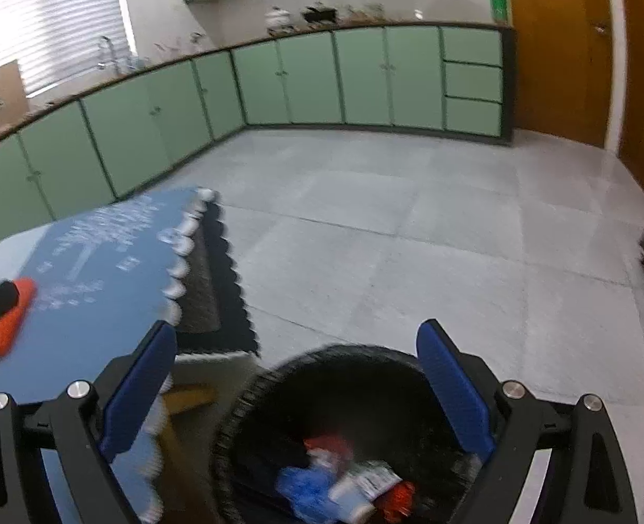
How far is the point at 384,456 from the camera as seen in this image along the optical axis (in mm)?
491

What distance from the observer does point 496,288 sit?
0.88 metres

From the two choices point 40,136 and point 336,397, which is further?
point 40,136

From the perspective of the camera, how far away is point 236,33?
2.45 metres

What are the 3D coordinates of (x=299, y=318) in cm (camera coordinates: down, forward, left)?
(16.3, 90.5, 6.2)

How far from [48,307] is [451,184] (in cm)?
150.9

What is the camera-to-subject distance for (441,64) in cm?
155.2

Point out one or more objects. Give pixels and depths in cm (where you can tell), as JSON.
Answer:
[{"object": "dark mat", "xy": [213, 299], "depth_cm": 63.6}, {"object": "table", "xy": [98, 283], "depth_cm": 30.4}, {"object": "black trash bin", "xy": [244, 398]}, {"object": "orange block", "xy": [9, 315]}]

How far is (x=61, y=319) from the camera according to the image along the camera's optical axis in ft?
0.85

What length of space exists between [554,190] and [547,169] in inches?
10.76

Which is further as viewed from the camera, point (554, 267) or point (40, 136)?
point (40, 136)

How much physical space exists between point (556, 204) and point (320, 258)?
1110 millimetres

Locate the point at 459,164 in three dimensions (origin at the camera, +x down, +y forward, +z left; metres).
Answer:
(-0.499, 1.535, -0.738)

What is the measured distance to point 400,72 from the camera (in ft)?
5.62

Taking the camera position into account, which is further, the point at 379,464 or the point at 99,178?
the point at 99,178

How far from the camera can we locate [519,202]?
1202 millimetres

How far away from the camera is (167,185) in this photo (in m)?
1.83

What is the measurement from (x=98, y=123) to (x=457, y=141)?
219.5 centimetres
